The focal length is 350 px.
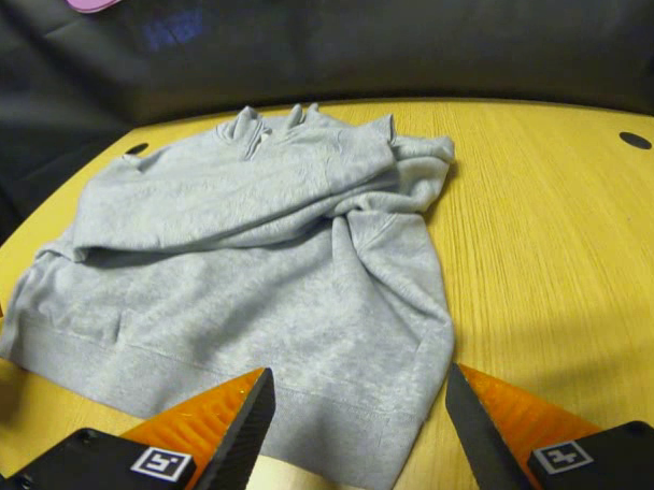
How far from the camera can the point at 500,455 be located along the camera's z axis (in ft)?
0.24

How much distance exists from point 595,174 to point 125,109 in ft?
2.91

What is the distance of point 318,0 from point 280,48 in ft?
0.40

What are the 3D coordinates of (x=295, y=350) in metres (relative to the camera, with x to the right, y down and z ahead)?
(-0.021, 0.075, 0.206)

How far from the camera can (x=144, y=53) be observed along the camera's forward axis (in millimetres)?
524

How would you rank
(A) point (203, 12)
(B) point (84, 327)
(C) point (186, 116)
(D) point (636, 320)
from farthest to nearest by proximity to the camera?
(C) point (186, 116) > (A) point (203, 12) > (B) point (84, 327) > (D) point (636, 320)

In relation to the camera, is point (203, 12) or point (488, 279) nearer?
point (488, 279)

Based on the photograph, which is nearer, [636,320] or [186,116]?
[636,320]

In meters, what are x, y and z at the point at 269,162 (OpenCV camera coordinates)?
(-0.065, -0.102, 0.367)

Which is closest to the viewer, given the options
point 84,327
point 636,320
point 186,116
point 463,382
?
point 463,382

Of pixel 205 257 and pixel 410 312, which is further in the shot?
pixel 205 257

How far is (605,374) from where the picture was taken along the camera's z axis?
146mm

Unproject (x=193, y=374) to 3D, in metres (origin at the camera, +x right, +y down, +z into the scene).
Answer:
(-0.088, 0.095, 0.197)

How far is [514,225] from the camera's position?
26.2 centimetres

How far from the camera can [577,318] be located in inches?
7.20

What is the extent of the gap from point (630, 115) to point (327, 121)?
55.8cm

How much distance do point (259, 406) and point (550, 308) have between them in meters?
0.19

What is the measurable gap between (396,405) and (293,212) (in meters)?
0.17

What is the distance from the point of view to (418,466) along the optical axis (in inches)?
5.59

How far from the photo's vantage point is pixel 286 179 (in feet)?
0.94

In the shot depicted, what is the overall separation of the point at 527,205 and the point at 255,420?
29.3 centimetres

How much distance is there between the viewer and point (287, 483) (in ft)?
0.47

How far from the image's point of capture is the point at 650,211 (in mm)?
235
